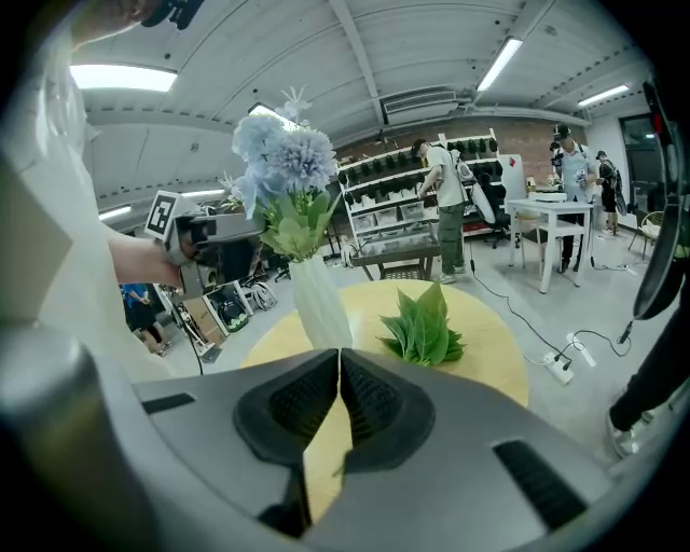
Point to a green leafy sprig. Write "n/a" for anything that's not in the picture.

(x=423, y=329)

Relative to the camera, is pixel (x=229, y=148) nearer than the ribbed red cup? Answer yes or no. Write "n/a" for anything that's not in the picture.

n/a

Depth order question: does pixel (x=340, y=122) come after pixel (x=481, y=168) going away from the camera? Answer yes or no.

yes

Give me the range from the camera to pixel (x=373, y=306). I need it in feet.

1.5

